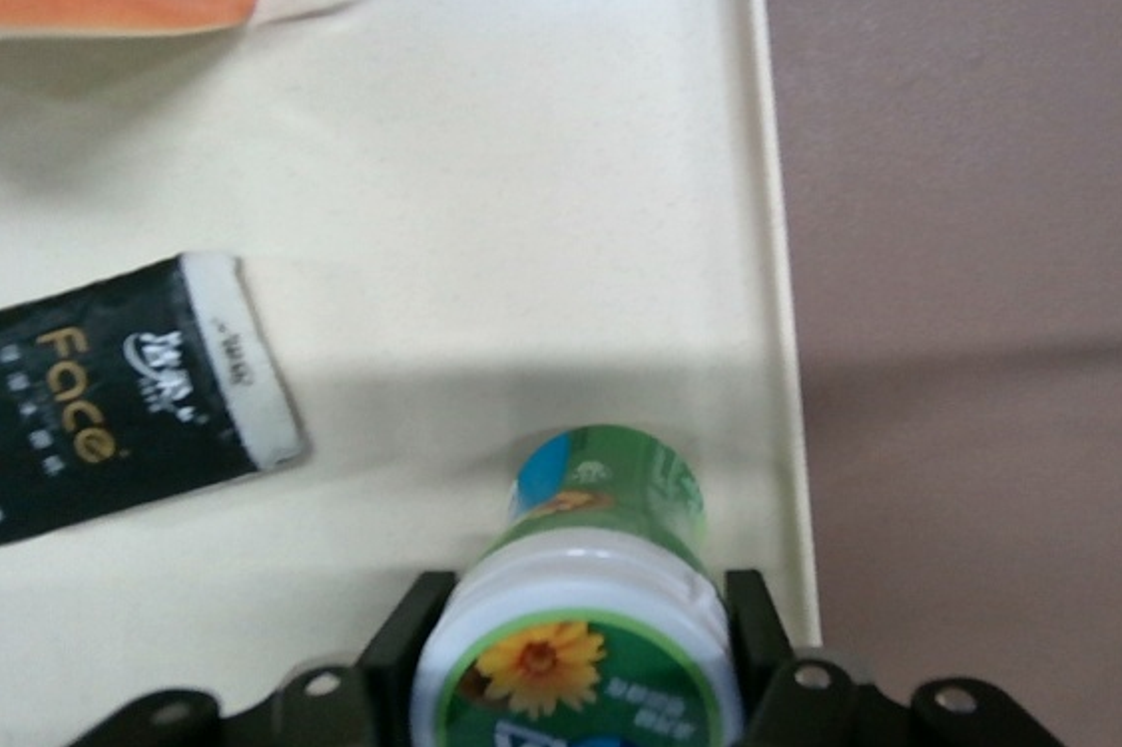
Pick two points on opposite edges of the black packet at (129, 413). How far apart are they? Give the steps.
Physical size ≈ 5.2 cm
Edges: (94, 284), (154, 501)
Size in the image = √((154 - 94)² + (501 - 284)²) = 225 px
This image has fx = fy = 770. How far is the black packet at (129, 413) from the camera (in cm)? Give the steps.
Depth = focal length × physical size / size in the image = 770 × 5.2 / 225 = 17.8 cm
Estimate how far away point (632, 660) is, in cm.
12.2
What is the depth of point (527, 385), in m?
0.20
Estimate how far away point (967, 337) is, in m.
0.20
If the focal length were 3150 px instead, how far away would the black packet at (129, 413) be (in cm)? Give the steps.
Depth = focal length × physical size / size in the image = 3150 × 5.2 / 225 = 72.8 cm
